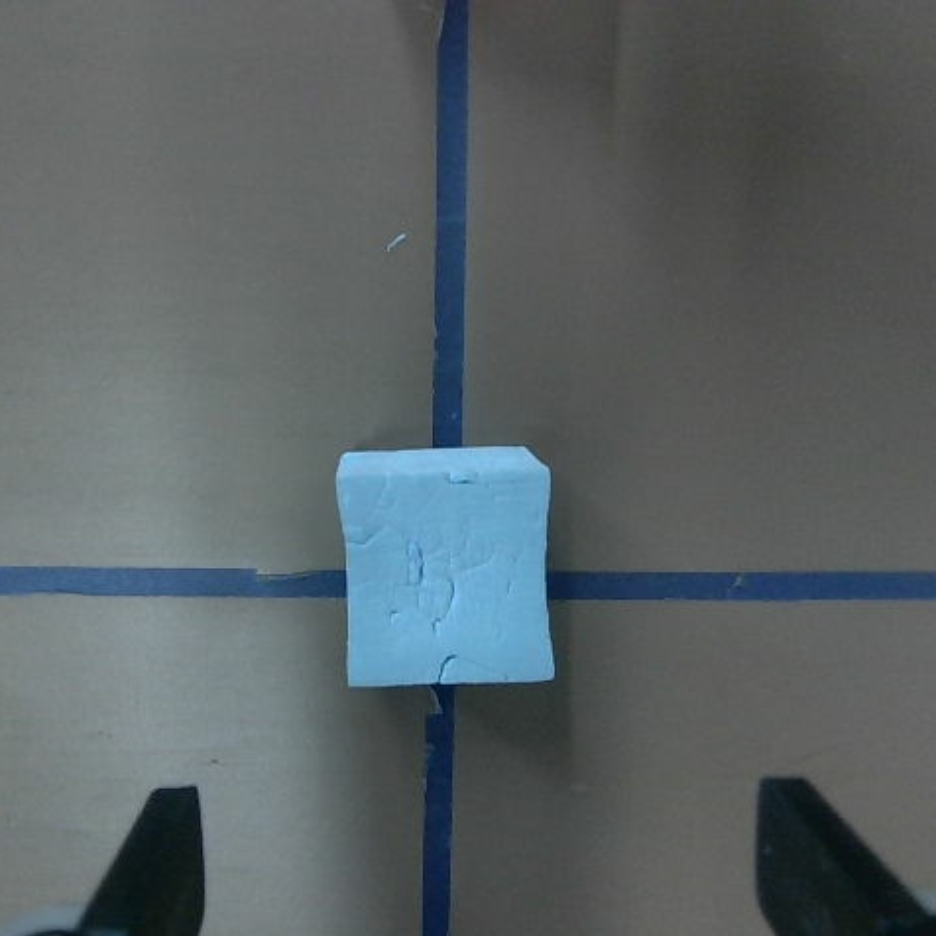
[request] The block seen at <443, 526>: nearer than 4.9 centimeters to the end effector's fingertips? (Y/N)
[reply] N.
